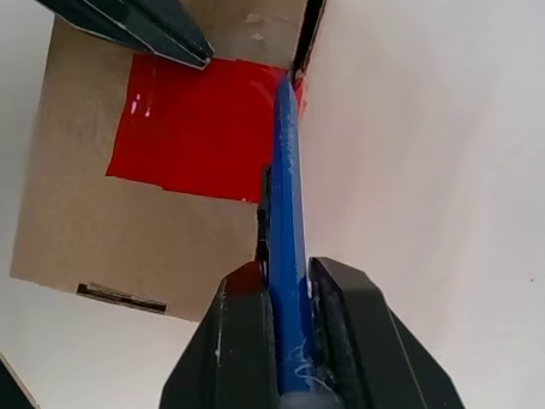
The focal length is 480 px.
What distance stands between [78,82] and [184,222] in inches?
2.14

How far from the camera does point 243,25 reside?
15.2 centimetres

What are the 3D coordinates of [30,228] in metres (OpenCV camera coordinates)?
(-0.072, 0.007, 0.139)

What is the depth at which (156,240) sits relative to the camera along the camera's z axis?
0.140 m

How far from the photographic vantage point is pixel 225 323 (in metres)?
0.068

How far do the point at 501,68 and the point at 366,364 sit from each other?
0.213 m

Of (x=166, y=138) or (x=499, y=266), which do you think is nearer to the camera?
(x=166, y=138)

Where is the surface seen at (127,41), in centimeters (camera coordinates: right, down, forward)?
(-4.3, -4.8, 14.1)

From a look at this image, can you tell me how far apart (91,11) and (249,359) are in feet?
0.380

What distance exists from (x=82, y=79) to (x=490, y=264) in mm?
192

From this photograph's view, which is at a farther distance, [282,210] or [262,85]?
[262,85]

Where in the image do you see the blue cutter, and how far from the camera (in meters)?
(285, 198), 0.097 meters

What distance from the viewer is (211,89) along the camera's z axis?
0.495 feet

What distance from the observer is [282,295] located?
78 millimetres

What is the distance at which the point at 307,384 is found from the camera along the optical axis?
0.214 feet

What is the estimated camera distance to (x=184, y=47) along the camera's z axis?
14.6 centimetres

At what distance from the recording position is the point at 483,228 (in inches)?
8.96
